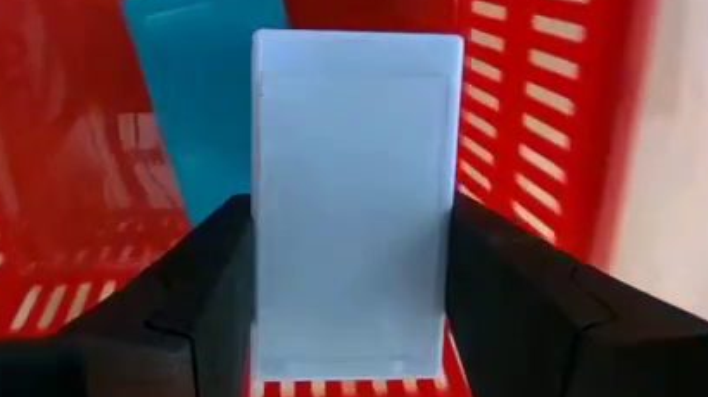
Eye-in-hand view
So how long's the white rectangular block at (x=353, y=90), in mm? No need to be exact. Answer: Roughly 61 millimeters.
For my lab report, what is the width of the white rectangular block at (x=353, y=90), in mm? No need to be exact. Answer: Roughly 34 millimeters.
What's the camera's distance to the white rectangular block at (x=353, y=90), in mm? No need to be exact. Answer: Roughly 92 millimeters.
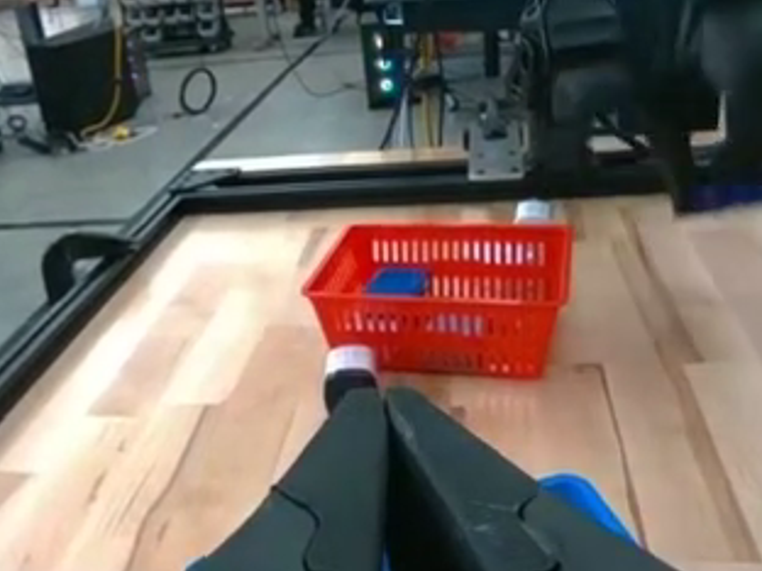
For my lab report, what is the width of the red basket at (x=475, y=330), in mm? No need to be exact. Answer: Roughly 143 millimeters.
What's the camera's distance to the red basket at (x=475, y=330), in mm? No need to be exact. Answer: Roughly 448 millimeters.
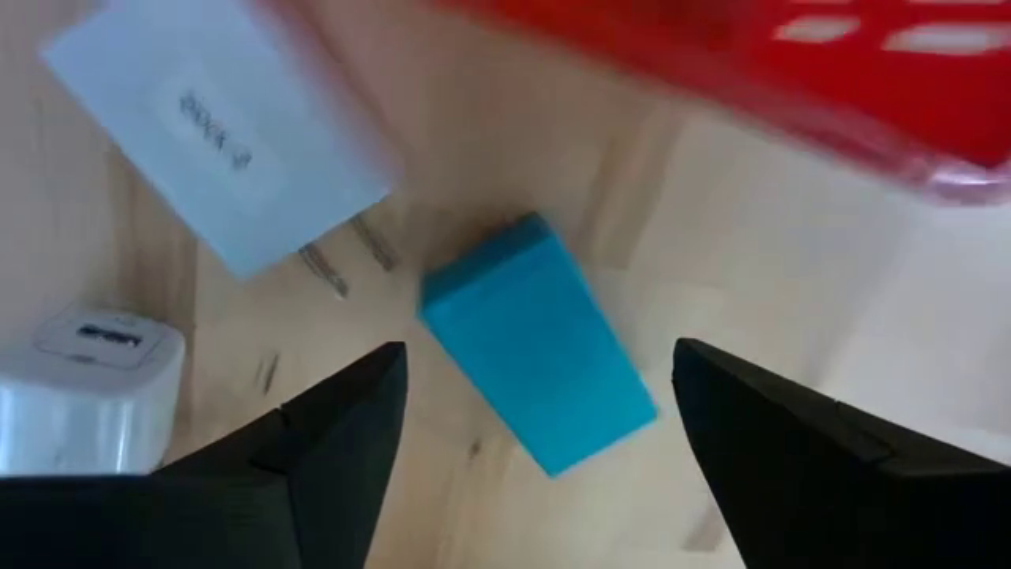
For my lab report, what is the width of the small blue rectangular block, in mm? No need to be exact. Answer: Roughly 34 millimeters.
What's the camera's distance to the small blue rectangular block, in mm? No need to be exact. Answer: Roughly 115 millimeters.
